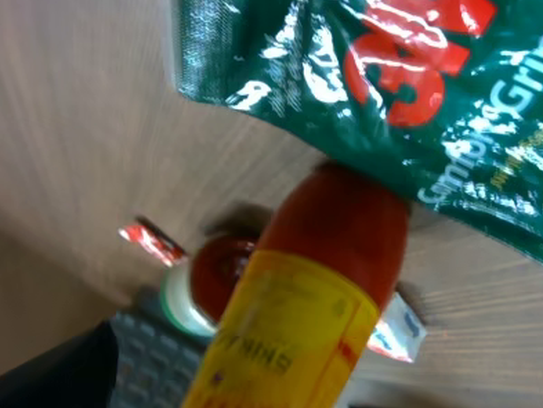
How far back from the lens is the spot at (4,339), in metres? 0.919 m or so.
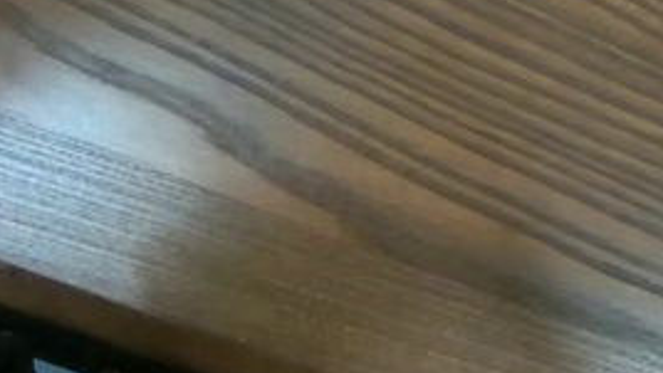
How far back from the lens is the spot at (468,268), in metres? 0.333 m or so.
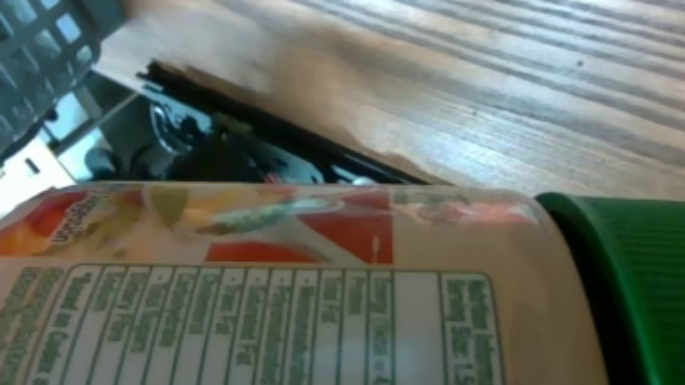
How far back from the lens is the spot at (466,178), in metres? 0.361 m or so.
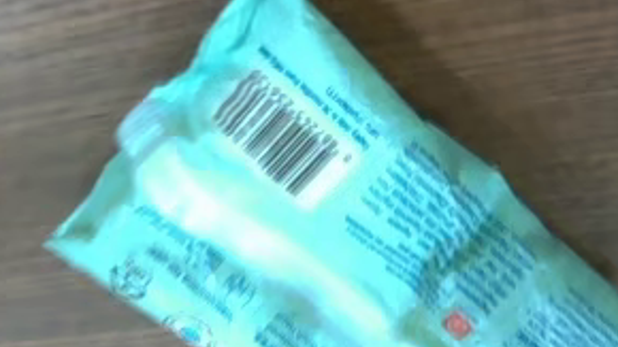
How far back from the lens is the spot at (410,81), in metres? 0.154 m or so.
